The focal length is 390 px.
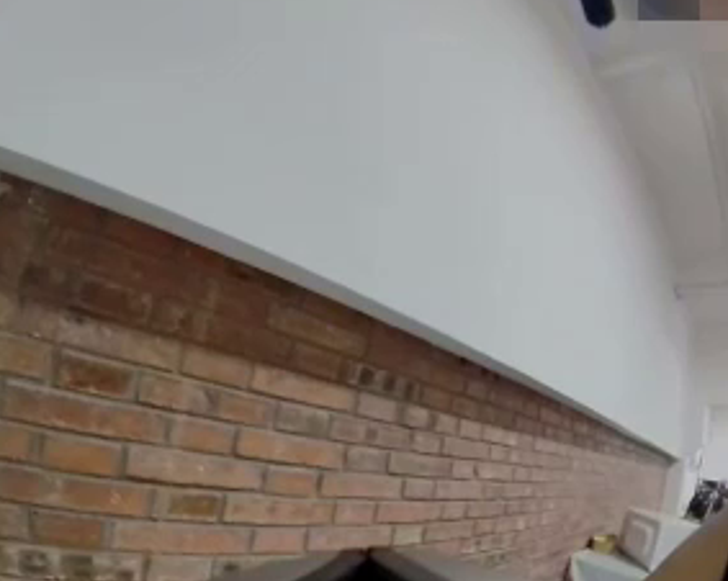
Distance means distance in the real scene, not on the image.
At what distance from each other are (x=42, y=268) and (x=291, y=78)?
460mm

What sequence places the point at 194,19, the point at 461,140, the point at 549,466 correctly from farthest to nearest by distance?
1. the point at 549,466
2. the point at 461,140
3. the point at 194,19

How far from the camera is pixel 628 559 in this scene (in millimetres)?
1410

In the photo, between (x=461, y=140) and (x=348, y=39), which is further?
(x=461, y=140)

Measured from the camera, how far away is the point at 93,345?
1.595 ft

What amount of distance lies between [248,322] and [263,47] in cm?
44.0

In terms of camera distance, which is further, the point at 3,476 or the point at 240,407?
the point at 240,407

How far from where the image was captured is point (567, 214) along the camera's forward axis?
4.020 feet

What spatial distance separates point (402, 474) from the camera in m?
0.83

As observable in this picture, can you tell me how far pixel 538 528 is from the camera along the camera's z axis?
1261mm

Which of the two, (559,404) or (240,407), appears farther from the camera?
(559,404)

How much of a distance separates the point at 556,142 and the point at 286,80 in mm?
1035

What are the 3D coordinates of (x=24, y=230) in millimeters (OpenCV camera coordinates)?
(-470, -106, 445)

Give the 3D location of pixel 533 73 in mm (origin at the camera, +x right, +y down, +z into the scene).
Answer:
(559, -742, 1209)

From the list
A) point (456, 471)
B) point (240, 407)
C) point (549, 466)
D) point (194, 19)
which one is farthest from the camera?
point (549, 466)

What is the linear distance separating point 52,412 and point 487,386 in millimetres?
1037

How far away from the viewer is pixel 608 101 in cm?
189.0

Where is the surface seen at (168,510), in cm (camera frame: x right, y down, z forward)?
(-31.2, 33.8, 50.5)

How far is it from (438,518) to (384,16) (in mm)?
1176

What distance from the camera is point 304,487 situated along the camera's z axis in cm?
66.7

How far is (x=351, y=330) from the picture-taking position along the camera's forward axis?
787mm

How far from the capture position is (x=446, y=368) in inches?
38.03

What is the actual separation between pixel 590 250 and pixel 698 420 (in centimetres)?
396.9
